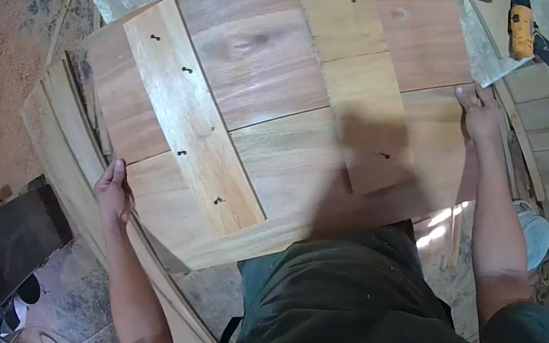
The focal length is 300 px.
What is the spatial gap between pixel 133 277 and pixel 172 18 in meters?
0.45

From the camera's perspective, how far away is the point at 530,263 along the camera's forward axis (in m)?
1.12

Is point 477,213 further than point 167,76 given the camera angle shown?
No

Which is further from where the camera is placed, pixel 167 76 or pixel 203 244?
pixel 203 244

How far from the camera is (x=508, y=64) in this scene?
49.2 centimetres

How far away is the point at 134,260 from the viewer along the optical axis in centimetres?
47.7

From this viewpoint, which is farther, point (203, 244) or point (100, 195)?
point (203, 244)

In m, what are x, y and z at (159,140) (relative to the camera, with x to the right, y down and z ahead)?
(-0.212, -0.060, 0.528)

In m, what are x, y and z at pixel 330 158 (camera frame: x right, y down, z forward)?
(0.099, -0.024, 0.538)

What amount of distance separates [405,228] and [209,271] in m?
1.20

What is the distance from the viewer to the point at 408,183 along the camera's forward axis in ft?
1.80

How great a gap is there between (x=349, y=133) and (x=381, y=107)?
0.07 m

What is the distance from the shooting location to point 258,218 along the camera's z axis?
0.56 metres

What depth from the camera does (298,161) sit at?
0.55m

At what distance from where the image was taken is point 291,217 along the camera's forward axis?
57.2cm

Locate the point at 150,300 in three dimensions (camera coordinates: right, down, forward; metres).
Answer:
(-0.204, 0.200, 0.424)

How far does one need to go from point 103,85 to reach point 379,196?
0.59 metres

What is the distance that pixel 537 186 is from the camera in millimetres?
1211

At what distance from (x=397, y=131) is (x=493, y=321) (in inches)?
14.17

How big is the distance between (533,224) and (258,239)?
1458mm

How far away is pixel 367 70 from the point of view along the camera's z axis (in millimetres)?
489
